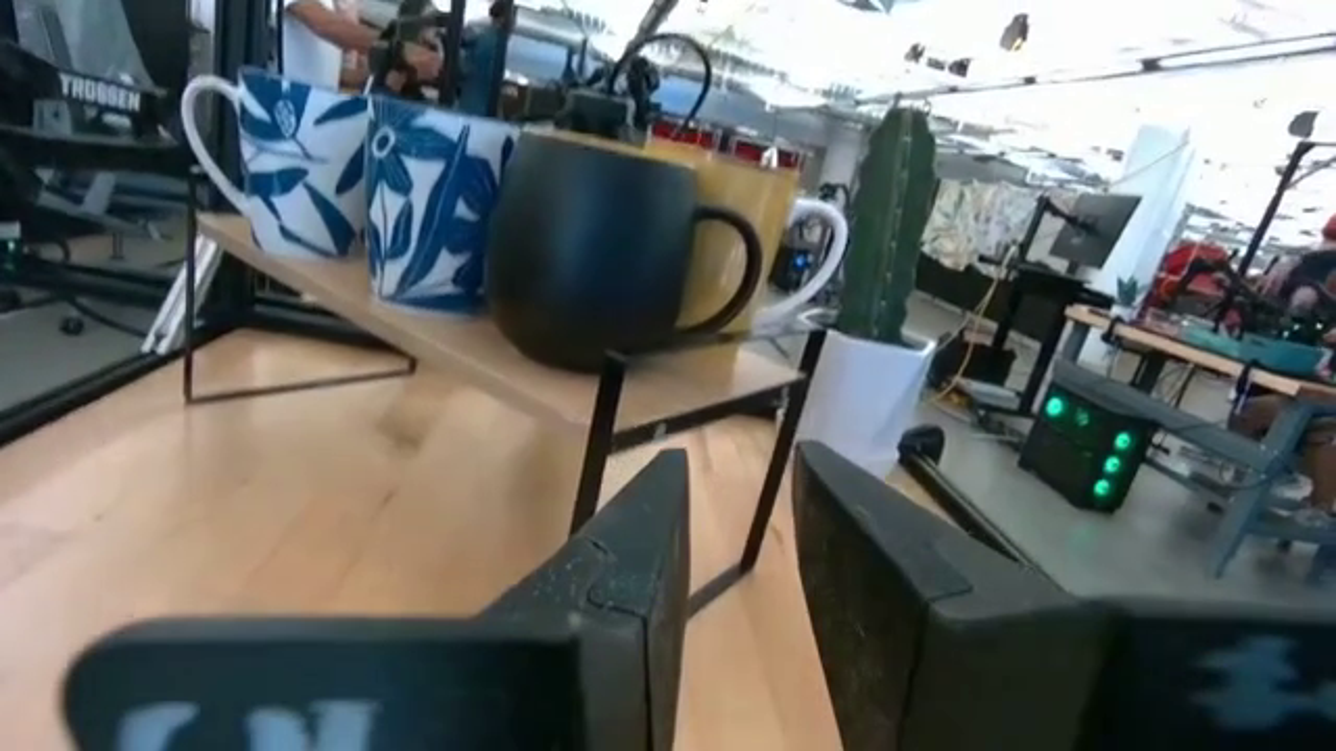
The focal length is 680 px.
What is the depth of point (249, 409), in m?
0.530
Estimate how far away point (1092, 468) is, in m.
3.126
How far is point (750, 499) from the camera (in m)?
0.568
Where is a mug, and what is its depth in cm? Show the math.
Pixel: (299, 197)
Edge pixels: (269, 250), (275, 75)
Apparent size = √((275 - 269)² + (250 - 75)²) = 175 px
Real size ≈ 10.0 cm
Depth = focal length · real size / apparent size = 680 · 10.0 / 175 = 38.9 cm
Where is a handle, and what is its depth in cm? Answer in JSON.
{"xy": [211, 84], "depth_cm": 38.7}
